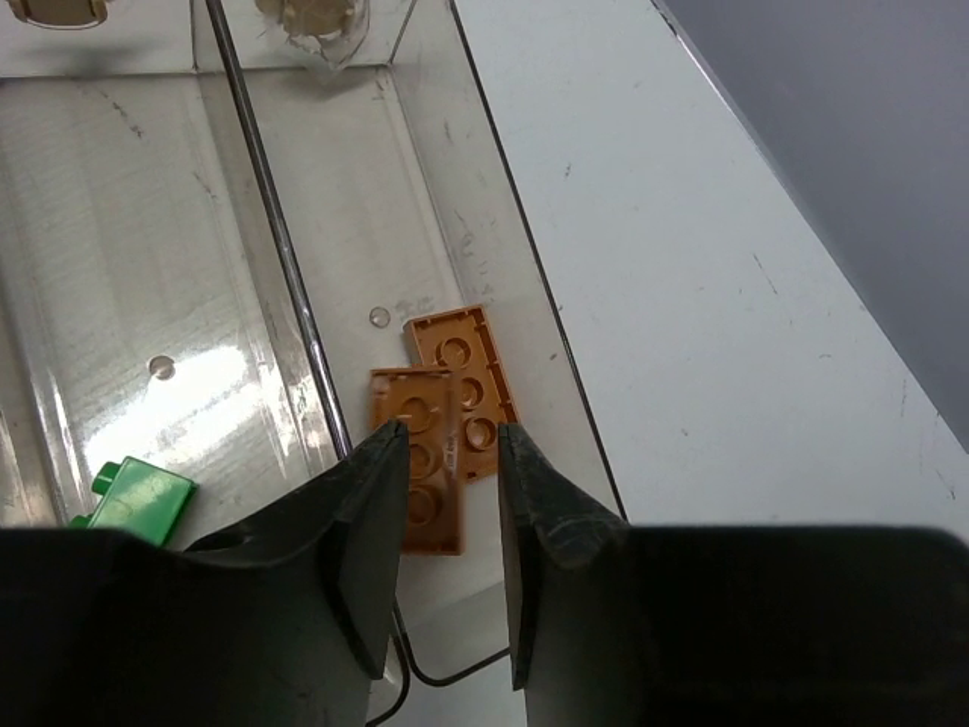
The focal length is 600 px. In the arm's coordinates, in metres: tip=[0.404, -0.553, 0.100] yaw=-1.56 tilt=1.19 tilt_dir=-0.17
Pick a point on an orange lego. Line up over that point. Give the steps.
Orange lego: at (418, 394)
Going straight down, the gripper lands at: (372, 467)
Error right in the picture ≈ 0.009 m
Error up in the picture ≈ 0.024 m
Picture right, in the arm's axes = (cos(yaw), sin(yaw)) = (cos(-1.56), sin(-1.56)) = (0.011, -1.000)
Picture up, in the arm's axes = (-sin(yaw), cos(yaw)) = (1.000, 0.011)
Move = error right * picture right + error up * picture up = 0.009 * (0.011, -1.000) + 0.024 * (1.000, 0.011) = (0.024, -0.009) m
New position = tip + move = (0.404, -0.553) + (0.024, -0.009) = (0.428, -0.562) m
Length of the move = sqrt(0.024^2 + (-0.009)^2) = 0.026 m
Lined up before moving (within 0.02 m)? 0.026 >= 0.02, so no
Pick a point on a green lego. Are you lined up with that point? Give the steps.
Green lego: at (143, 503)
Going straight down, the gripper lands at: (372, 467)
Error right in the picture ≈ -0.071 m
Error up in the picture ≈ -0.017 m
Picture right, in the arm's axes = (cos(yaw), sin(yaw)) = (cos(-1.56), sin(-1.56)) = (0.011, -1.000)
Picture up, in the arm's axes = (-sin(yaw), cos(yaw)) = (1.000, 0.011)
Move = error right * picture right + error up * picture up = -0.071 * (0.011, -1.000) + (-0.017) * (1.000, 0.011) = (-0.018, 0.071) m
New position = tip + move = (0.404, -0.553) + (-0.018, 0.071) = (0.386, -0.482) m
Length of the move = sqrt((-0.018)^2 + 0.071^2) = 0.073 m
Lined up (within 0.02 m)? 0.073 >= 0.02, so no
